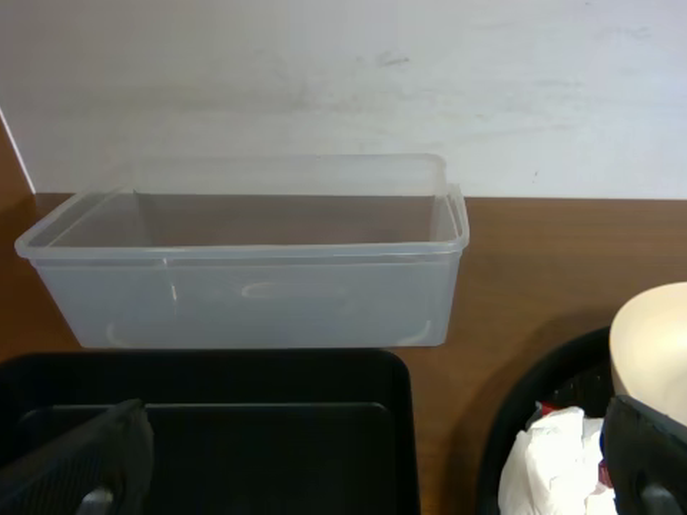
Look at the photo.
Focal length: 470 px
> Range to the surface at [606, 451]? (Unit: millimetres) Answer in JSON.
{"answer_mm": 91}
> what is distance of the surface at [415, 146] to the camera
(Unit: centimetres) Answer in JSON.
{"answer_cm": 58}
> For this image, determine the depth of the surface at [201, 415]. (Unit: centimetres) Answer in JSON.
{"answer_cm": 31}
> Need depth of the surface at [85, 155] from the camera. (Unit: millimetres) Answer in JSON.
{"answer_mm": 647}
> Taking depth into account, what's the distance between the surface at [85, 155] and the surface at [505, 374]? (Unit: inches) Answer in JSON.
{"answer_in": 24}
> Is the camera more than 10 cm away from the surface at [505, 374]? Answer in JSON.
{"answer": true}
